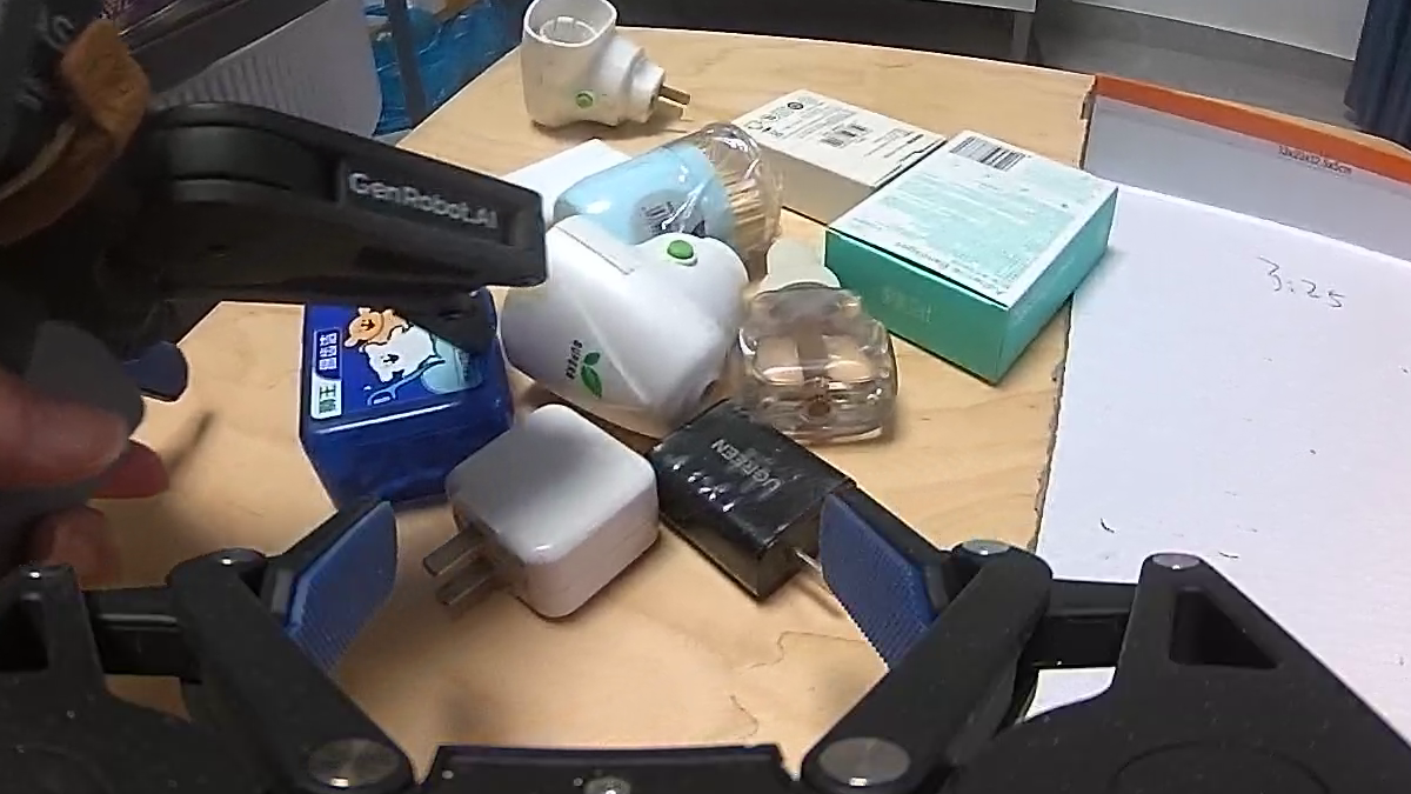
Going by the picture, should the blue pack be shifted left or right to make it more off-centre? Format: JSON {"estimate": "left"}
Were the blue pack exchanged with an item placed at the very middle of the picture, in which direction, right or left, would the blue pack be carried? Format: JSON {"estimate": "right"}
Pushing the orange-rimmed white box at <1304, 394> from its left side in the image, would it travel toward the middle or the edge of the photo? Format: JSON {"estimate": "the edge"}
